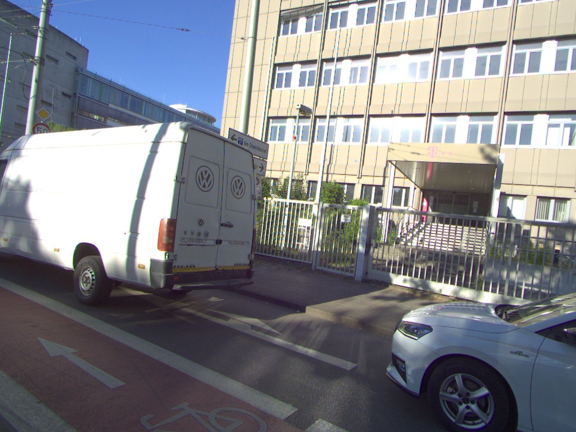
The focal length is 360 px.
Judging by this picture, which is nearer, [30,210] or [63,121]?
[30,210]

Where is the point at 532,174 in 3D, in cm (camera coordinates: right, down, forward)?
(1575, -258, 2197)

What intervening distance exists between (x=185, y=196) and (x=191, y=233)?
0.47 m

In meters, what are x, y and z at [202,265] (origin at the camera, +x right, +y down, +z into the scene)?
(-1.18, 0.67, 5.00)

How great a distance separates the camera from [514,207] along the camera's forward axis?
74.9ft

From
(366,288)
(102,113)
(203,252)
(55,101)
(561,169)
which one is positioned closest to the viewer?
(203,252)

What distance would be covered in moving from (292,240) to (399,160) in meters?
7.05

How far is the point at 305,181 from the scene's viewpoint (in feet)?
98.4

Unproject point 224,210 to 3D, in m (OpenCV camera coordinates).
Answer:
(-0.94, -0.07, 5.34)

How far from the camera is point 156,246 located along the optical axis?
451 cm

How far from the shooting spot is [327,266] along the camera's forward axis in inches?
417

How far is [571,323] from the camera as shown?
101 inches

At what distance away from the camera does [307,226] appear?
10.7 meters

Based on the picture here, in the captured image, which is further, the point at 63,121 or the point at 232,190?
the point at 63,121

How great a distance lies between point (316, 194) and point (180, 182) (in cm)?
2143

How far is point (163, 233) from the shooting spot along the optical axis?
450 cm

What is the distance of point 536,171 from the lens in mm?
21916

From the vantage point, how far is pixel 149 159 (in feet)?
15.9

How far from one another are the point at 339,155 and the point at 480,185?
420 inches

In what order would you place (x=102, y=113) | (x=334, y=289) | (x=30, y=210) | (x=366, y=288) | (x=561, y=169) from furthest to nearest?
(x=102, y=113) > (x=561, y=169) > (x=366, y=288) > (x=334, y=289) > (x=30, y=210)

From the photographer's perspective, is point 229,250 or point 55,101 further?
point 55,101

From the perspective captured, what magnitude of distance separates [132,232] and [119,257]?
40 cm

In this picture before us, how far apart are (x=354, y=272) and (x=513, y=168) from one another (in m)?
17.8
